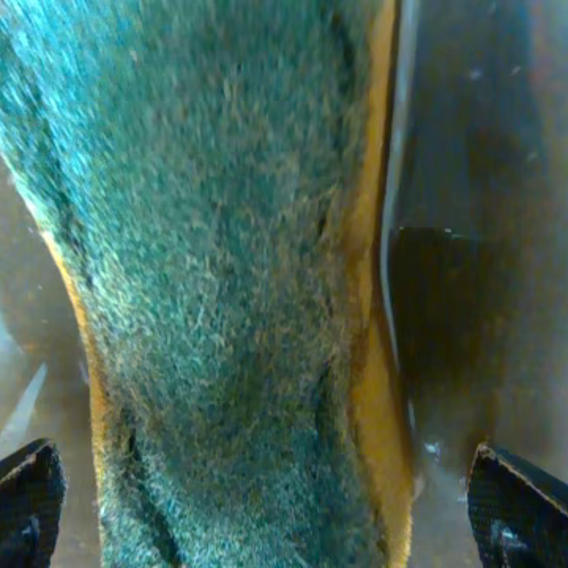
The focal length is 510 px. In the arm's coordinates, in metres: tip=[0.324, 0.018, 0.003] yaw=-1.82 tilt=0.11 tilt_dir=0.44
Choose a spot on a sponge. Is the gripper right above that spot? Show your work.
Sponge: at (185, 115)
Spot straight below the gripper: (262, 469)
Offset right in the picture ≈ -0.011 m
Offset up in the picture ≈ 0.062 m
Picture right, in the arm's axes = (cos(yaw), sin(yaw)) = (cos(-1.82), sin(-1.82)) = (-0.247, -0.969)
Picture up, in the arm's axes = (-sin(yaw), cos(yaw)) = (0.969, -0.247)
Move = offset right × picture right + offset up × picture up = -0.011 × (-0.247, -0.969) + 0.062 × (0.969, -0.247) = (0.063, -0.005) m
Target = tip + move = (0.324, 0.018) + (0.063, -0.005) = (0.387, 0.013) m
Length of the move = √(0.063² + (-0.005)²) = 0.063 m
Lined up (within 0.02 m)? 0.063 ≥ 0.02, so no
